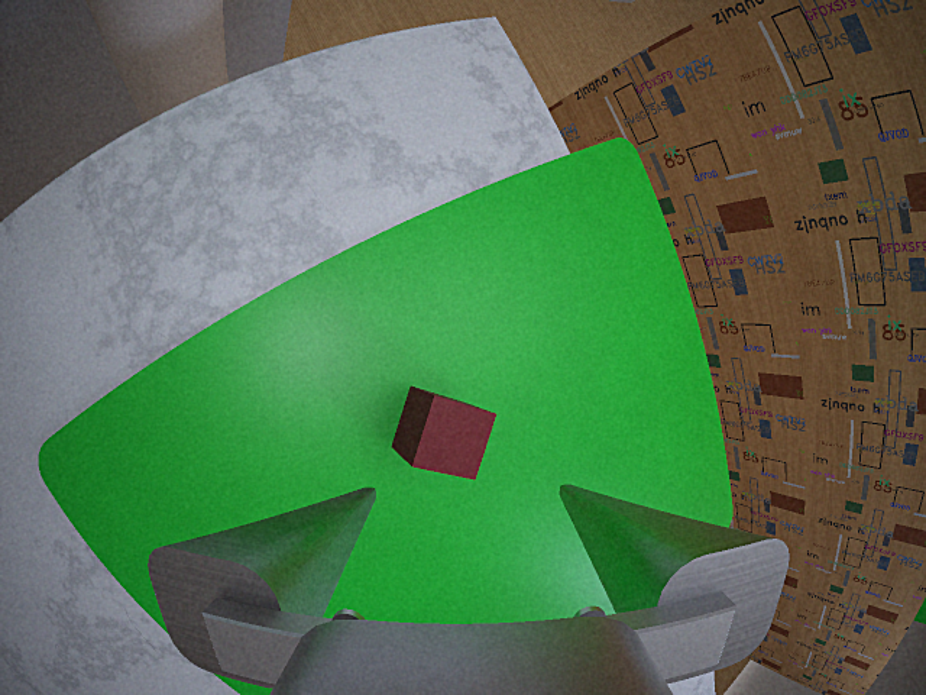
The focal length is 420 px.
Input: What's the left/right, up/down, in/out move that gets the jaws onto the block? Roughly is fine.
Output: left by 1 cm; up by 1 cm; forward by 4 cm
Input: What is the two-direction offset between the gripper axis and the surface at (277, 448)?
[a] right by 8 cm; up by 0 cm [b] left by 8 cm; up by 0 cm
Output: [b] left by 8 cm; up by 0 cm
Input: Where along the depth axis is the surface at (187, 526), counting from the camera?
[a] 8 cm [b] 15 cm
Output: [b] 15 cm
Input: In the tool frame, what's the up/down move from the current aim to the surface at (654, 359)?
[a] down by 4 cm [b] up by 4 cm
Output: [b] up by 4 cm
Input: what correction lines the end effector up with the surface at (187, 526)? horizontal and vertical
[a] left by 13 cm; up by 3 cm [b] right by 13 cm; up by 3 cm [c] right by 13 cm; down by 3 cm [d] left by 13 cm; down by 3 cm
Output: [d] left by 13 cm; down by 3 cm
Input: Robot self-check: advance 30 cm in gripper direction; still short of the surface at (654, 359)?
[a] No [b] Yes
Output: [a] No
